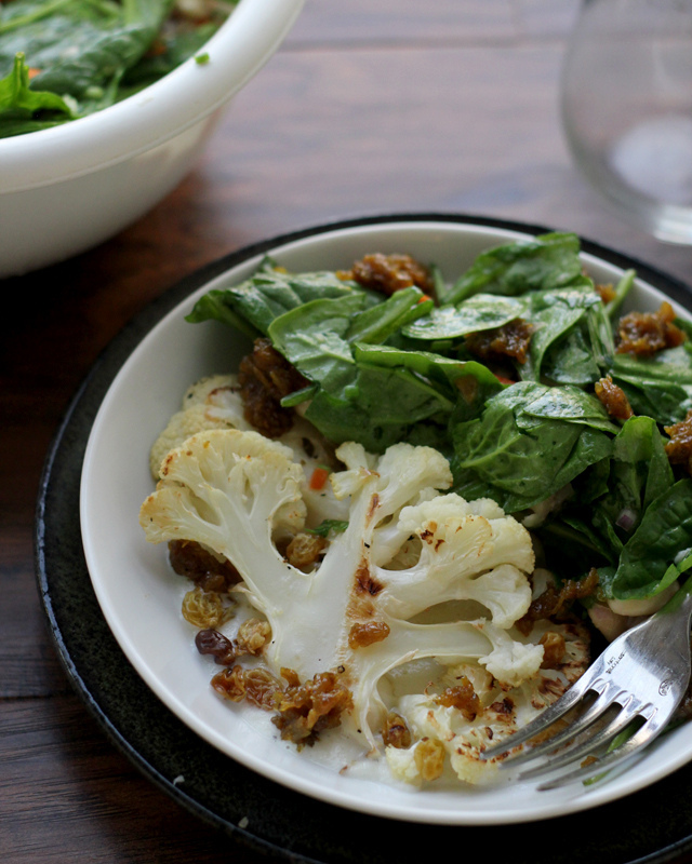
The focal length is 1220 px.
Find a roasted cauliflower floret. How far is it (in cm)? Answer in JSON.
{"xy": [358, 568], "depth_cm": 32.4}
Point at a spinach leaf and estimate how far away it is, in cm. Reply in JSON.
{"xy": [270, 297], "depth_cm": 36.9}
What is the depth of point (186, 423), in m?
0.360
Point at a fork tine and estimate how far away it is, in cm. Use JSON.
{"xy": [612, 755], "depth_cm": 30.2}
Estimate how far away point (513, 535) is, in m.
0.322
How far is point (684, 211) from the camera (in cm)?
46.1
